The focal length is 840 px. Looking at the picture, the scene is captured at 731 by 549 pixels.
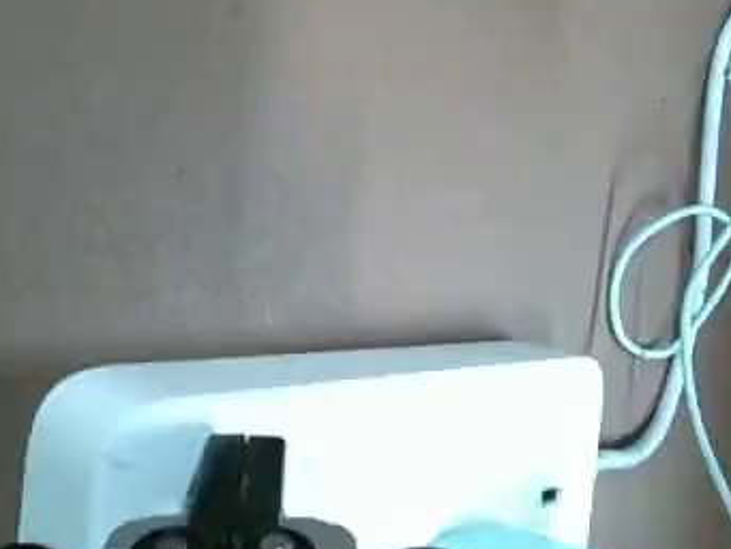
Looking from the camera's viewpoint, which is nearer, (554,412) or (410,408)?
(410,408)

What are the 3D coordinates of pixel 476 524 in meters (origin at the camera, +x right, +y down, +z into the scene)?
(0.029, 0.066, 0.231)

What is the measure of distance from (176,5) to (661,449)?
0.312m

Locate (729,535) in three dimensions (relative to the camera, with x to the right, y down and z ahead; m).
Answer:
(0.195, 0.139, 0.476)

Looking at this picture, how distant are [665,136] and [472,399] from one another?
0.642 ft

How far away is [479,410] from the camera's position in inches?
8.92

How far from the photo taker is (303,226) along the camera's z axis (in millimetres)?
212

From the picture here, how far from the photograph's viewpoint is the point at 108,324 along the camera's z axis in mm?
173

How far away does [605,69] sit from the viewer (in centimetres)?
32.0

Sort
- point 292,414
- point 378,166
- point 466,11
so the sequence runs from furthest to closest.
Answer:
point 466,11 → point 378,166 → point 292,414

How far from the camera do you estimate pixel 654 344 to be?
378 millimetres

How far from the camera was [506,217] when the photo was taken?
28.1 centimetres

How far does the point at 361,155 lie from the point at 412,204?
0.088 ft

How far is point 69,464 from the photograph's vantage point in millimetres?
149

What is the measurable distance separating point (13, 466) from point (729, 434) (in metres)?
0.397

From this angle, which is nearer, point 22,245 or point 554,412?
point 22,245

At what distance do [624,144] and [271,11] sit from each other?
7.46 inches

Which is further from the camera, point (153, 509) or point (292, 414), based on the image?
point (292, 414)

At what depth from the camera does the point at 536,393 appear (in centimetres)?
24.8

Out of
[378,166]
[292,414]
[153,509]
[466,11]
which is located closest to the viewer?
[153,509]

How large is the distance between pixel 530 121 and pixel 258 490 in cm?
19.1

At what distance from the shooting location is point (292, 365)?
0.641ft

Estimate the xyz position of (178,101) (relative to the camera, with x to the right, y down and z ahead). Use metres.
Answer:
(-0.041, -0.038, 0.179)
